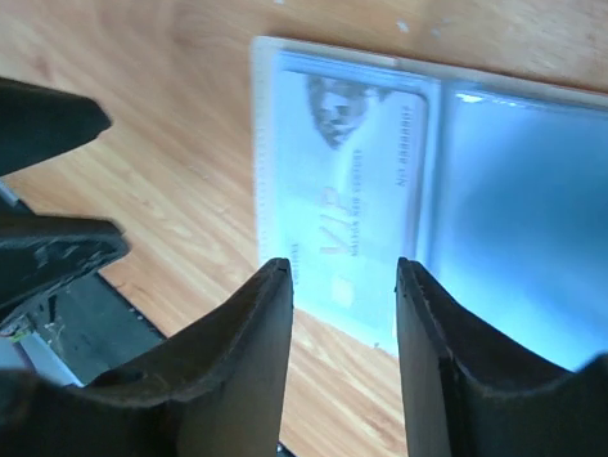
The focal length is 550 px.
How distant is the spot at pixel [226, 372] from the spot at pixel [115, 18]?
A) 0.218 m B) 0.393 m C) 0.708 m D) 1.277 m
A) 0.218 m
At what distance from the camera does the spot at pixel [435, 183] appear?
A) 0.158 m B) 0.339 m
A) 0.158 m
how far between the spot at pixel [190, 309] and the spot at pixel [414, 25]
A) 0.194 m B) 0.124 m C) 0.079 m
A) 0.194 m
What's the depth of the spot at pixel [226, 372] in this frame?
A) 0.076 m B) 0.052 m
A) 0.076 m
Depth comparison between the spot at pixel [414, 25] and the spot at pixel [190, 309]: which is farther?
A) the spot at pixel [414, 25] B) the spot at pixel [190, 309]
B) the spot at pixel [190, 309]
Give me the difference in range between the spot at pixel [82, 161] and the spot at pixel [115, 18], the first being farther.
A) 0.068 m B) 0.039 m
A) 0.068 m
What's the distance from my viewpoint to the spot at pixel [134, 201]?
A) 0.292 m B) 0.511 m C) 0.167 m D) 0.893 m
A) 0.292 m
From the spot at pixel [82, 161], how far is the spot at pixel [134, 201]?
A) 0.048 m B) 0.390 m C) 0.194 m D) 0.097 m
A) 0.048 m
